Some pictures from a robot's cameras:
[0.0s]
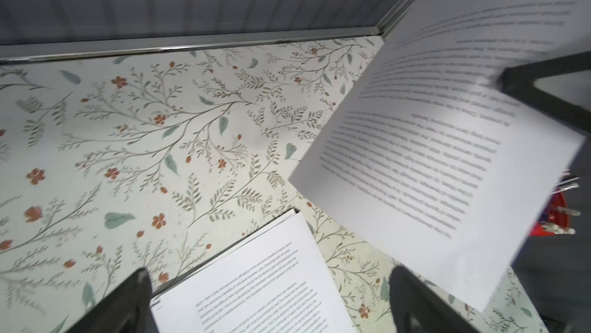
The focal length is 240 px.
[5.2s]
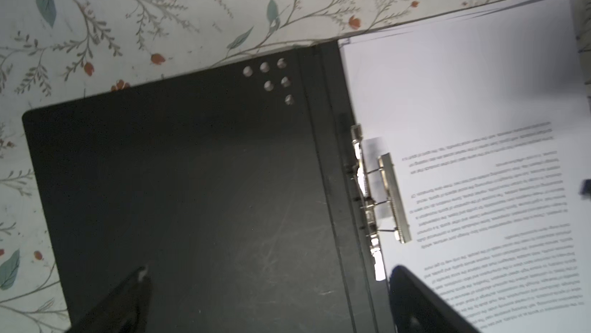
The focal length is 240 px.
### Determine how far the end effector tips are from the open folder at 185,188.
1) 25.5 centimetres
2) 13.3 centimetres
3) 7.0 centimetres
2

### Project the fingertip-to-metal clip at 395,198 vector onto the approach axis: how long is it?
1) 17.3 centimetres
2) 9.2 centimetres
2

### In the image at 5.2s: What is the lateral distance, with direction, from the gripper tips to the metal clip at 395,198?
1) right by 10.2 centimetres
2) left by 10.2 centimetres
1

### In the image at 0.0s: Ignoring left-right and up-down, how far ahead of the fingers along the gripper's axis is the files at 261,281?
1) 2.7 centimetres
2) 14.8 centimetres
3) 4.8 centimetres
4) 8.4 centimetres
2

